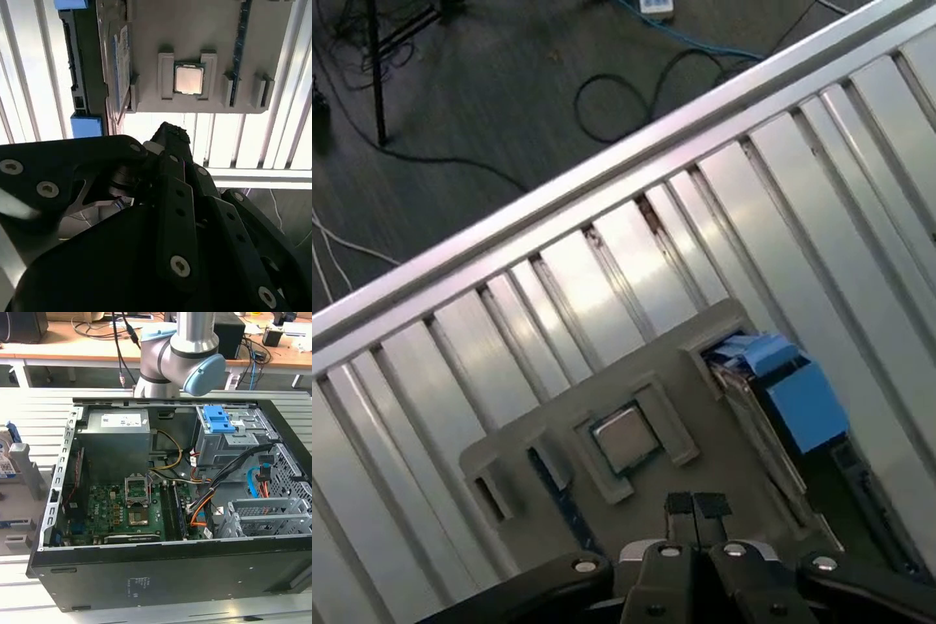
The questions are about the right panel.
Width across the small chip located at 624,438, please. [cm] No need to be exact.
3 cm
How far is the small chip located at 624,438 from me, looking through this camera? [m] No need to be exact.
0.32 m
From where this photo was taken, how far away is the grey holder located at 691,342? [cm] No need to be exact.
32 cm
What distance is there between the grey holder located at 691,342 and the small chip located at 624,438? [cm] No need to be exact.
7 cm
